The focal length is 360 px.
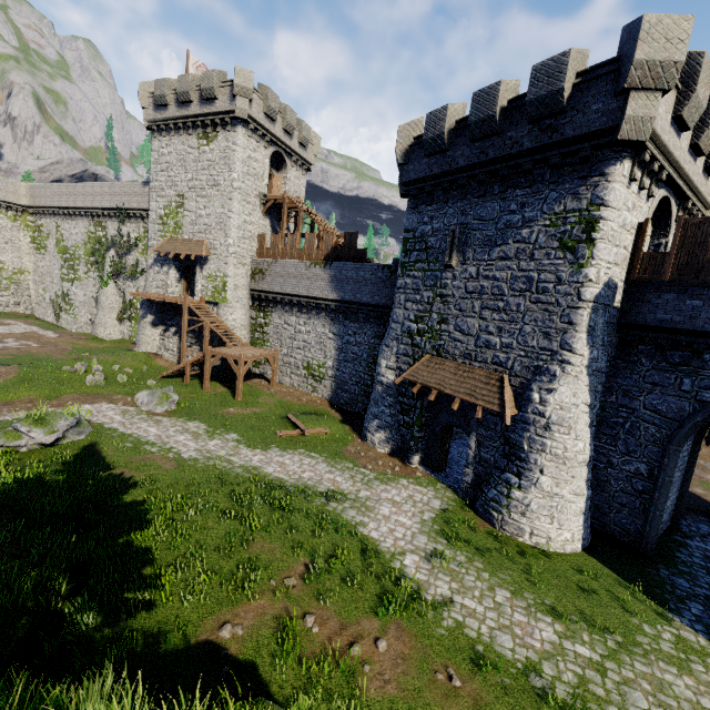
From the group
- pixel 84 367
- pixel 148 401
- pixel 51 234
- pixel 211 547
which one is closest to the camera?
pixel 211 547

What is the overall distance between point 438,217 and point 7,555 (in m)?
19.2

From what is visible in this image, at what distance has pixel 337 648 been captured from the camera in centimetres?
804

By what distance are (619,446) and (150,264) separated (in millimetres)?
36125

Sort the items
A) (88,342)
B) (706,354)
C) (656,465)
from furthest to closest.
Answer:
1. (88,342)
2. (656,465)
3. (706,354)

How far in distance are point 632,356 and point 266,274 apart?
24.8 metres

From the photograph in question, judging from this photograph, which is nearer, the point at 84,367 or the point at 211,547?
the point at 211,547

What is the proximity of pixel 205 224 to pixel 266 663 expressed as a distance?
96.7 feet

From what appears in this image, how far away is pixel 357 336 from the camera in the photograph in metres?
24.4

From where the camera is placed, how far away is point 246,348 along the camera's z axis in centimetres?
2731

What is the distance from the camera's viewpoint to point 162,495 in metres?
13.3

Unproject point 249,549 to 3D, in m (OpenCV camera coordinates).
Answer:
(-3.30, 6.07, 11.06)

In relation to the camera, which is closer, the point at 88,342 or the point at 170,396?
the point at 170,396

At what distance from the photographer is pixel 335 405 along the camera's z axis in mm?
25750

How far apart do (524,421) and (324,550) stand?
858cm

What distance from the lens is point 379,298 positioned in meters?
22.5

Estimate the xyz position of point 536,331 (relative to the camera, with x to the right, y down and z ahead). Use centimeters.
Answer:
(689, -91, 1349)

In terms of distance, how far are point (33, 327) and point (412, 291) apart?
137 feet

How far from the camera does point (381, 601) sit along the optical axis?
383 inches

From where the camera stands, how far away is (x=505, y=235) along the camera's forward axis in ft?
47.6

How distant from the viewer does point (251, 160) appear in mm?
28562

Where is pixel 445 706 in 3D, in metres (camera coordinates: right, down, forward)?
(1.87, 7.28, 7.36)

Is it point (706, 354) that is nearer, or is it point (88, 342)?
point (706, 354)
